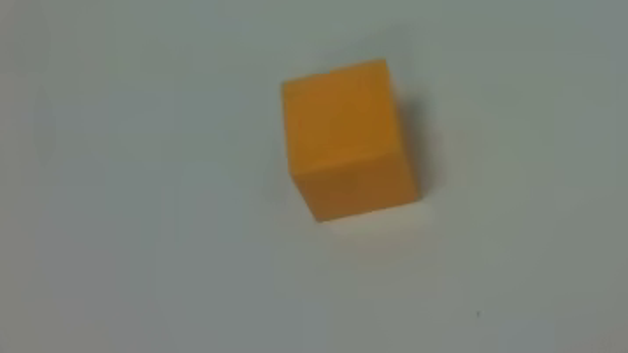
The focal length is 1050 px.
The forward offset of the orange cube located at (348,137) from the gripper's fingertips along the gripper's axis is 19.0cm.
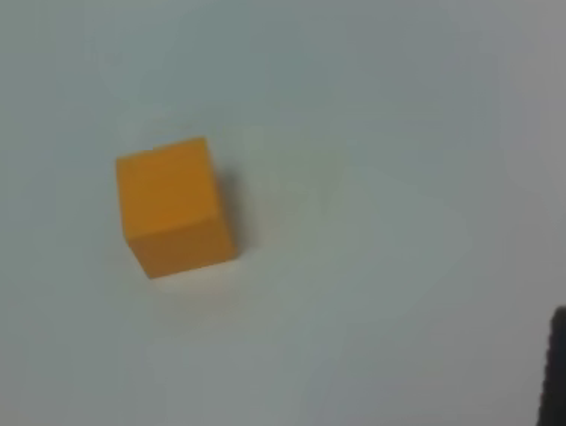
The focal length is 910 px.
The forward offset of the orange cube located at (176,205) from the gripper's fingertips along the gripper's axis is 19.0cm.
